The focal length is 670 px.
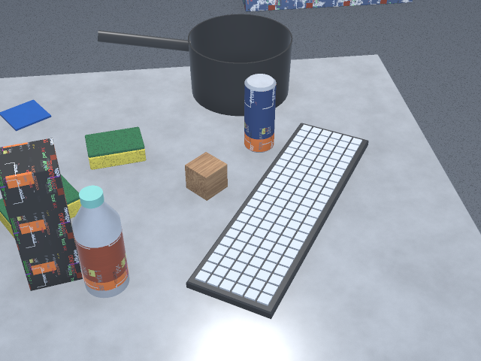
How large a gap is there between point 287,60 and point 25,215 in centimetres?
60.7

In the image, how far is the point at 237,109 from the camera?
1.267 m

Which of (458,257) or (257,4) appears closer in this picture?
(458,257)

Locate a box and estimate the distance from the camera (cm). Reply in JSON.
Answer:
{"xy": [39, 213], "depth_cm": 86.2}

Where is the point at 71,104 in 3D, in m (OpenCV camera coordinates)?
(-0.331, -0.149, 1.310)

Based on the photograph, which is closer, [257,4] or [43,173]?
[43,173]

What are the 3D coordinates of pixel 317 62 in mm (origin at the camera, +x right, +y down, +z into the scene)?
(165, -251, 1434)

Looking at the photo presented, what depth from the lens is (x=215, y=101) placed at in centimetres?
127.1

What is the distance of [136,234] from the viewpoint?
1029mm

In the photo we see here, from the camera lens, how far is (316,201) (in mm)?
1061

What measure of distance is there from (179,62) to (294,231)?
2075 mm

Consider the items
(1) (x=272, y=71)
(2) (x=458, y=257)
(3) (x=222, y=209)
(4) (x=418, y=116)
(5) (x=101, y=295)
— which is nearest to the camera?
(5) (x=101, y=295)

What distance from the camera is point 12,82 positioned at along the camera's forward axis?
137.3 centimetres

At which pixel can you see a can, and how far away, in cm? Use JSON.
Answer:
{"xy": [259, 112], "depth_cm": 112.9}

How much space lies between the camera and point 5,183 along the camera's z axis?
32.22 inches

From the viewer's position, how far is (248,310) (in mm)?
911

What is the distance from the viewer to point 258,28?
1.363 m

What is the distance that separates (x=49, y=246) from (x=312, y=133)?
1.707 feet

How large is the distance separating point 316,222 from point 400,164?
229 millimetres
